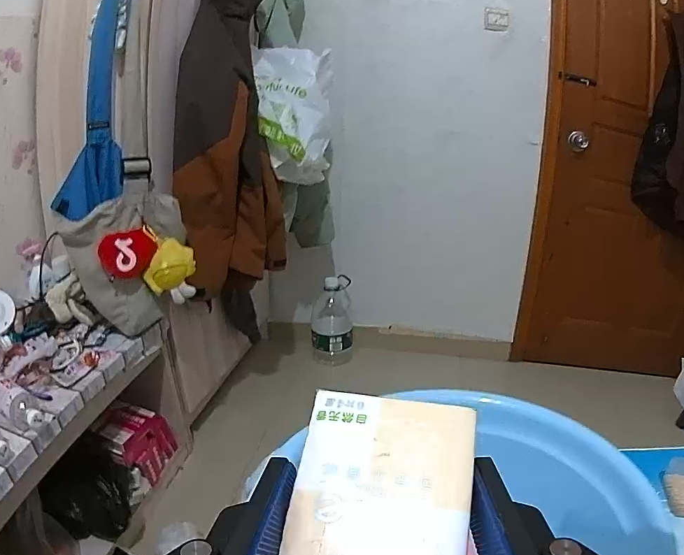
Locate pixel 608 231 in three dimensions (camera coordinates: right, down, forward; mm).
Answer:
(971, -210, 1378)

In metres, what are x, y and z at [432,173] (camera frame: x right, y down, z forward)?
(0.310, -0.377, 1.473)

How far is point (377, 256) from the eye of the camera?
161.6 cm

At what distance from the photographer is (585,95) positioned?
4.101 ft

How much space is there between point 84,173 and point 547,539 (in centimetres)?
101.2

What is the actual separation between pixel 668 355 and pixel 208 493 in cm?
184.2

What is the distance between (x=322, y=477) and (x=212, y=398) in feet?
4.606

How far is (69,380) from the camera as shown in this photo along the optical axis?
71.3cm

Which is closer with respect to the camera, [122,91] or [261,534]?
[261,534]

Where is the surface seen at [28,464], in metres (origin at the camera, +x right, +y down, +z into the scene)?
(-0.542, 0.278, 0.534)

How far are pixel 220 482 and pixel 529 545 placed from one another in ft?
3.713

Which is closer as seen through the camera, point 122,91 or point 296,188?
point 122,91

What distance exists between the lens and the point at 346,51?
1.384 m

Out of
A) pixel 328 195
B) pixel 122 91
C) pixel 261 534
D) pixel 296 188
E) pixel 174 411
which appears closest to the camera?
pixel 261 534

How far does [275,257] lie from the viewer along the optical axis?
1160mm

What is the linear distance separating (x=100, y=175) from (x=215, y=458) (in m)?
0.810

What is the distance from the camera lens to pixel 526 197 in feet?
4.693

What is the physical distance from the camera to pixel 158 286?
0.844 metres

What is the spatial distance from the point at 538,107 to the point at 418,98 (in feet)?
1.371

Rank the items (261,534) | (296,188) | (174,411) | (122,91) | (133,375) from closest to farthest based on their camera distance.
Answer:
(261,534) < (122,91) < (133,375) < (174,411) < (296,188)

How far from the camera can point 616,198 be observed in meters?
1.334

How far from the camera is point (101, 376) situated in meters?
0.756
